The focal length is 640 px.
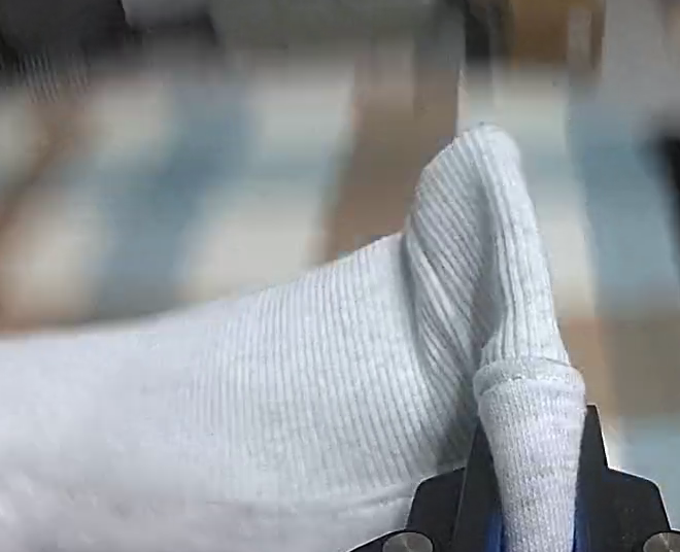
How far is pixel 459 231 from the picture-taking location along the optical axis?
143 mm

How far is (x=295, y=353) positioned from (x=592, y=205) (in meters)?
0.193

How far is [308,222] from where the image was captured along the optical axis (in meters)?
0.327

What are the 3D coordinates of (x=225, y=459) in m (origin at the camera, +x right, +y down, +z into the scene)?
(-0.034, 0.050, 0.169)

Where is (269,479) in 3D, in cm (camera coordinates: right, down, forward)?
(-2.1, 5.3, 16.3)

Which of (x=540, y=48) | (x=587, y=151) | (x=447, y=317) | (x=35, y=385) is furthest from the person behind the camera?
(x=540, y=48)

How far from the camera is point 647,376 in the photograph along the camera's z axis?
8.73 inches

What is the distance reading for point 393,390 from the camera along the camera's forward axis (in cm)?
15.4

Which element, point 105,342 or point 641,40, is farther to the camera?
point 641,40

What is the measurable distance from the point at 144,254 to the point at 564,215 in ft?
0.714

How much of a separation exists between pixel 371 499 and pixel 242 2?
116.3 cm

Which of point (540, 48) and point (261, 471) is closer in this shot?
point (261, 471)

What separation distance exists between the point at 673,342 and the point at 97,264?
0.939 feet

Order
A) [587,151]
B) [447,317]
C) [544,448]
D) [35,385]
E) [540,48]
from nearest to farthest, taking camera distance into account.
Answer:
[544,448] → [447,317] → [35,385] → [587,151] → [540,48]

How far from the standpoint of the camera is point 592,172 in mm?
312

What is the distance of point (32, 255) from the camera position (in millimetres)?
344

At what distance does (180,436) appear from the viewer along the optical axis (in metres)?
0.177

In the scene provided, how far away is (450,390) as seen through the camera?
0.472 feet

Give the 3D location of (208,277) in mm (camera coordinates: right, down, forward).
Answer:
(-66, 1, 311)

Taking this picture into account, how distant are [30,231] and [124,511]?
0.244 m

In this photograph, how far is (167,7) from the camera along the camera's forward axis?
1.422 metres

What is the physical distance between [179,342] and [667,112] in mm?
1079
